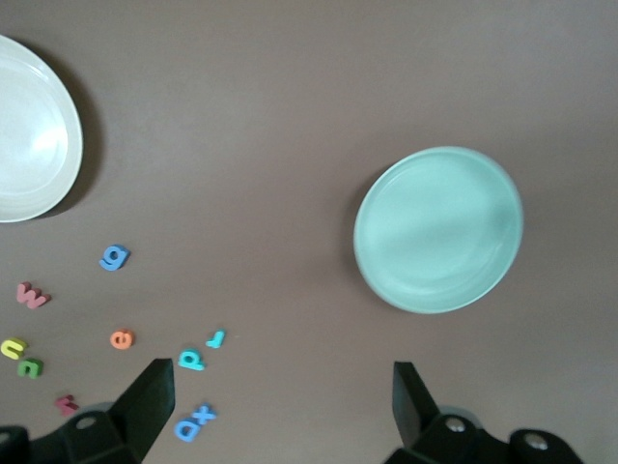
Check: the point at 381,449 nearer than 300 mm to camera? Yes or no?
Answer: No.
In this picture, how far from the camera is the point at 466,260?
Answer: 468 mm.
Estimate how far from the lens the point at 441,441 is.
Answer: 98 mm.
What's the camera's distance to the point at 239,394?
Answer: 510 mm.
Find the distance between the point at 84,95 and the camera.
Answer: 416 mm.
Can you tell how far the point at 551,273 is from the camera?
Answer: 478 mm.
